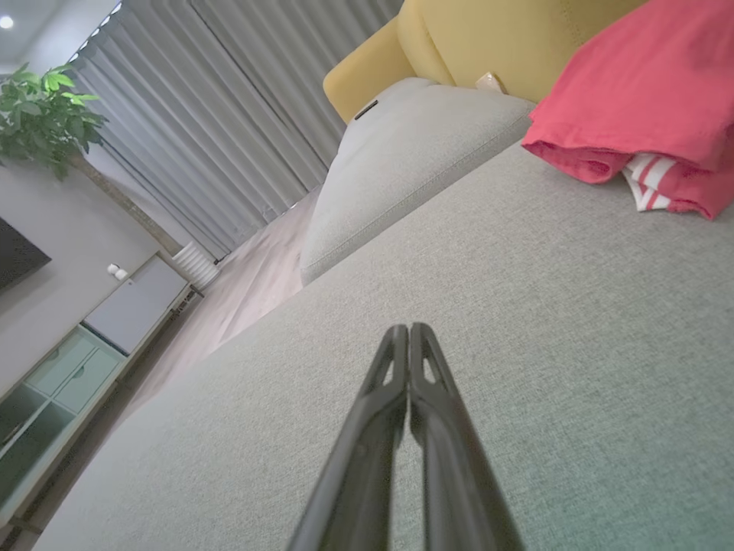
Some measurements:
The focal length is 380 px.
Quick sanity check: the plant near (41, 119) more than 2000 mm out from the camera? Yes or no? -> Yes.
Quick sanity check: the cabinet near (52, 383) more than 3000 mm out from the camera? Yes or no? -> No.
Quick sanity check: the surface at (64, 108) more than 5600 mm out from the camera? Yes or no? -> No.
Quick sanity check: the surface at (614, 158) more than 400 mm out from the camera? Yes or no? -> No.
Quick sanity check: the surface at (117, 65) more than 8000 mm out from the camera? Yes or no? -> No.
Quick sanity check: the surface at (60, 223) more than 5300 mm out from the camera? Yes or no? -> No.
